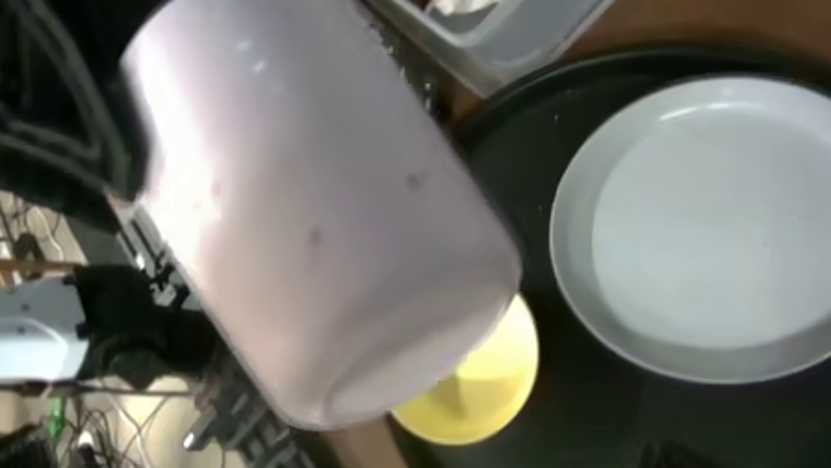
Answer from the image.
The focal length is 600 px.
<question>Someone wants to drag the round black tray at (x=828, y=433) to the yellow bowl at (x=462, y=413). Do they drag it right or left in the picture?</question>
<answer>Left.</answer>
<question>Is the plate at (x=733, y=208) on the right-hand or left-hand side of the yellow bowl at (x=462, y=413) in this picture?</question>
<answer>Right.</answer>
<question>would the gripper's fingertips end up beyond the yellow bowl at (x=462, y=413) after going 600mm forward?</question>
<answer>Yep.</answer>
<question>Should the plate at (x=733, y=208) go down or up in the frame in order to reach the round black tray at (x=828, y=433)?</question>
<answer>Down.</answer>
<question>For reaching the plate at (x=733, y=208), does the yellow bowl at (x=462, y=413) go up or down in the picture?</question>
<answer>Up.</answer>
